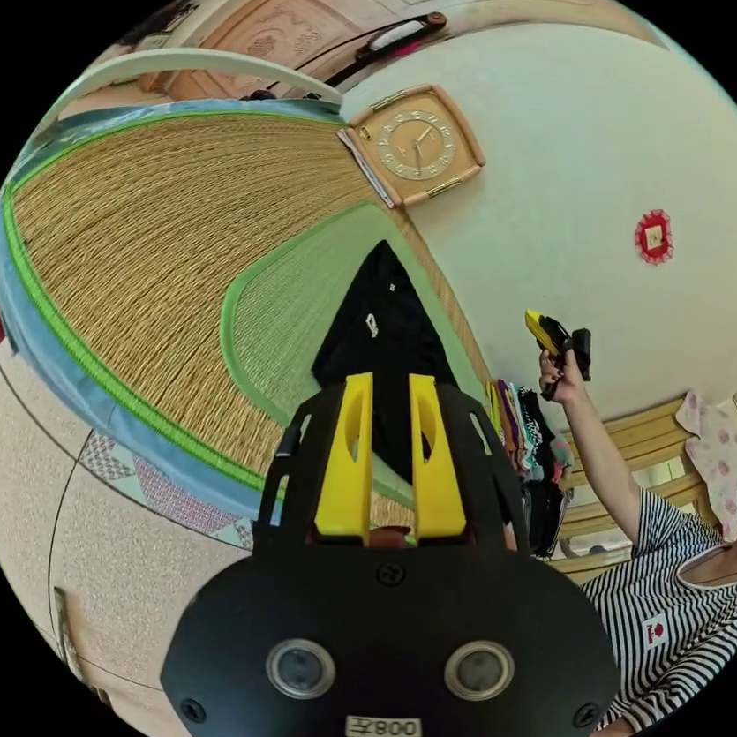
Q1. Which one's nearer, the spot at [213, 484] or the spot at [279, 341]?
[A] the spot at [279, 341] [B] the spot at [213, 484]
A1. B

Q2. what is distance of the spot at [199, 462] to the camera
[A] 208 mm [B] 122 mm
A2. A

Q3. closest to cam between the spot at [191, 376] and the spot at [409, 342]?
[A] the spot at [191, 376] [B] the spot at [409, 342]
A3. A

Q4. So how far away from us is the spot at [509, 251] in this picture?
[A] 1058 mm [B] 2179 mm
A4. A

